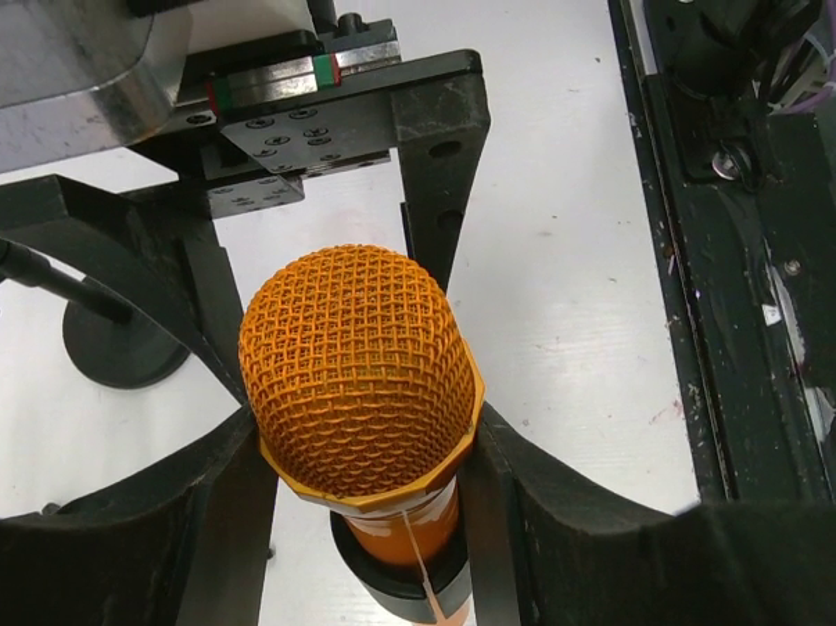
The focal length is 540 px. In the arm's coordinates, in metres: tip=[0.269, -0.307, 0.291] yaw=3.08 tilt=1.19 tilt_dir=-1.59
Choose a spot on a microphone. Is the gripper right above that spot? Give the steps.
Microphone: at (366, 388)
Where the gripper would land: (372, 407)
Error right in the image ≈ 0.005 m
Error up in the image ≈ -0.005 m (as if seen from straight overhead; perspective puts the point's pixel above the landing spot)
Image right, in the arm's axes = (cos(yaw), sin(yaw)) = (cos(3.08), sin(3.08)) = (-0.998, 0.062)
Image up, in the arm's axes = (-sin(yaw), cos(yaw)) = (-0.062, -0.998)
Move = error right * image right + error up * image up = 0.005 * (-0.998, 0.062) + (-0.005) * (-0.062, -0.998) = (-0.005, 0.005) m
New position = tip + move = (0.269, -0.307) + (-0.005, 0.005) = (0.264, -0.302) m
Length of the move = sqrt((-0.005)^2 + 0.005^2) = 0.007 m
Lined up (within 0.02 m)? 0.007 < 0.02, so yes
